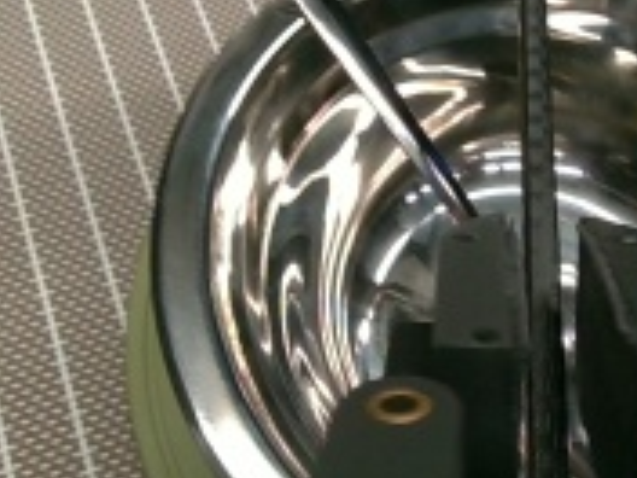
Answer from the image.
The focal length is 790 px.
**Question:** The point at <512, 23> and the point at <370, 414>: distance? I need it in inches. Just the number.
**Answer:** 4.4

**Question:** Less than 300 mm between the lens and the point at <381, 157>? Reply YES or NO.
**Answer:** YES.

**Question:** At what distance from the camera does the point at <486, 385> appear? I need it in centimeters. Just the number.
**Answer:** 7.5

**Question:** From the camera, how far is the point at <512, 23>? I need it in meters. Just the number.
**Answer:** 0.158

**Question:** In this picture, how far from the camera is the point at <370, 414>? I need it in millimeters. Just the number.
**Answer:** 71

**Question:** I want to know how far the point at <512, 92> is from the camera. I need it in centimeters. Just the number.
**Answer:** 16.5

